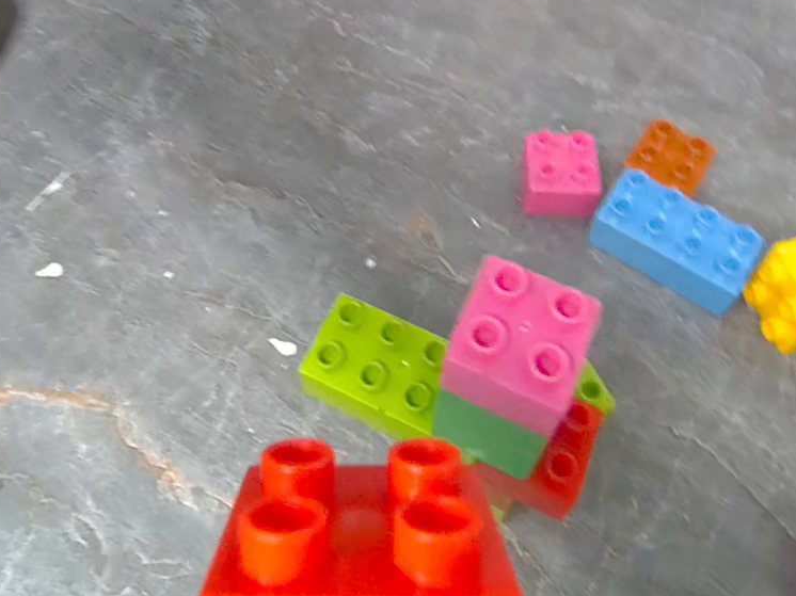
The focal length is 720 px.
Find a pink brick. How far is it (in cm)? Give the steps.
Pixel: (529, 320)
Opposite edges: (492, 412), (549, 279)
Span in pixels = sqrt((549 - 492)**2 + (412 - 279)**2) = 145 px
True span ~ 3.5 cm
Depth = focal length * true span / span in pixels = 720 * 3.5 / 145 = 17.4 cm
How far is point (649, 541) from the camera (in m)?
0.26
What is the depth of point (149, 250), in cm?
33.6
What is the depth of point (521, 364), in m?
0.18
